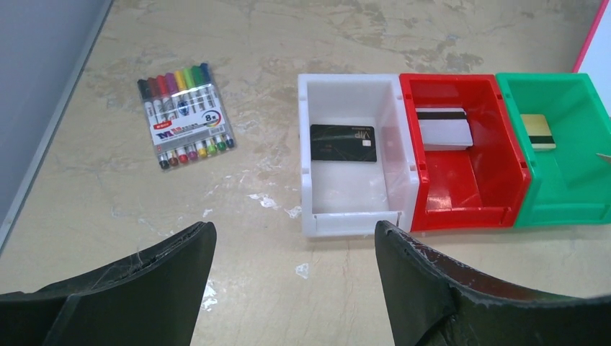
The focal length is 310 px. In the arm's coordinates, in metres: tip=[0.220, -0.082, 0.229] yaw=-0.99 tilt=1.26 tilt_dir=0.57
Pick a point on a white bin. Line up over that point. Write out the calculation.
White bin: at (357, 194)
Where the gripper would land: (295, 280)
Offset right in the picture ≈ 0.075 m
Offset up in the picture ≈ 0.104 m
Picture right, in the arm's axes = (cos(yaw), sin(yaw)) = (cos(-0.99), sin(-0.99)) = (0.549, -0.836)
Picture up, in the arm's axes = (-sin(yaw), cos(yaw)) = (0.836, 0.549)
Move = offset right × picture right + offset up × picture up = 0.075 × (0.549, -0.836) + 0.104 × (0.836, 0.549) = (0.128, -0.006) m
Target = tip + move = (0.220, -0.082) + (0.128, -0.006) = (0.348, -0.088) m
Length of the move = √(0.128² + (-0.006)²) = 0.128 m
Lined up before moving (within 0.02 m)? 0.128 ≥ 0.02, so no
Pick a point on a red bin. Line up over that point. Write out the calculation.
Red bin: at (474, 178)
Where the gripper would land: (295, 280)
Offset right in the picture ≈ 0.231 m
Offset up in the picture ≈ 0.127 m
Picture right, in the arm's axes = (cos(yaw), sin(yaw)) = (cos(-0.99), sin(-0.99)) = (0.549, -0.836)
Picture up, in the arm's axes = (-sin(yaw), cos(yaw)) = (0.836, 0.549)
Move = offset right × picture right + offset up × picture up = 0.231 × (0.549, -0.836) + 0.127 × (0.836, 0.549) = (0.233, -0.123) m
Target = tip + move = (0.220, -0.082) + (0.233, -0.123) = (0.453, -0.205) m
Length of the move = √(0.233² + (-0.123)²) = 0.263 m
Lined up before moving (within 0.02 m)? 0.263 ≥ 0.02, so no
